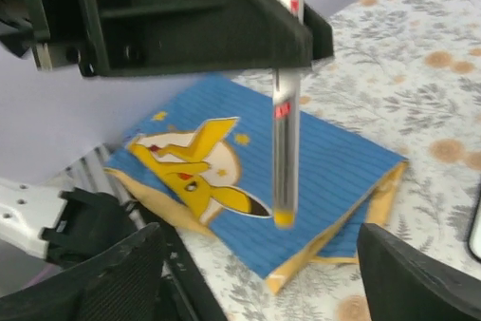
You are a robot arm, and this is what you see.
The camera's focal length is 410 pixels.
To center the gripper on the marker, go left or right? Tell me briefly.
From what I can see, right.
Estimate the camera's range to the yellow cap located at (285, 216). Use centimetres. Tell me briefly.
Depth: 18.1 cm.
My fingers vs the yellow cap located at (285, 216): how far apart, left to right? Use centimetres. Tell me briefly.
Maybe 1.0 cm to the right.
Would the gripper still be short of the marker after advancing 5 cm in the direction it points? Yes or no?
no
